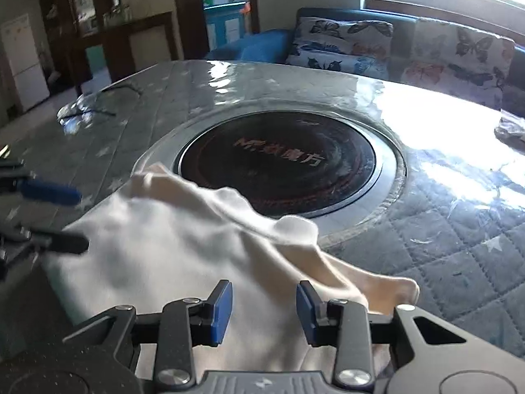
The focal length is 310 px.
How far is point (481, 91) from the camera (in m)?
1.262
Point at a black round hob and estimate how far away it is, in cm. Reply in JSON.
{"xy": [292, 163], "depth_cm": 33.5}
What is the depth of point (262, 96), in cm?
49.5
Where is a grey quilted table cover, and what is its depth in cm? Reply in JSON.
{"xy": [489, 228], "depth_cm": 23.0}
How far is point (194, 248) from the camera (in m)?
0.218
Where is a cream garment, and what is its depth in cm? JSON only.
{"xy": [163, 239], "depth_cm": 22.4}
